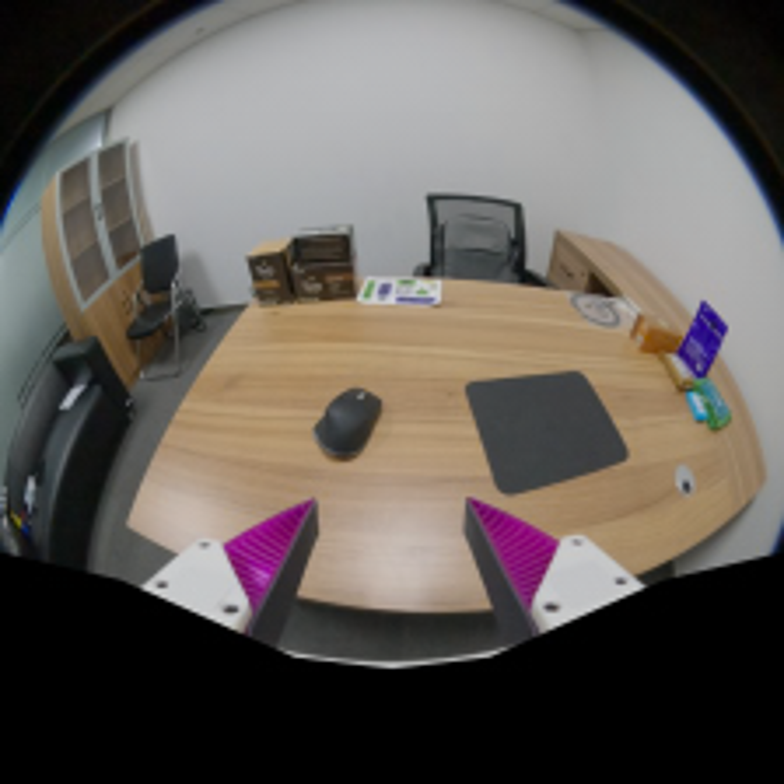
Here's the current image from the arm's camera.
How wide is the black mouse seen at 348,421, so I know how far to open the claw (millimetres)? 62 millimetres
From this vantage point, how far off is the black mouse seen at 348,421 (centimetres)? 40.5 centimetres
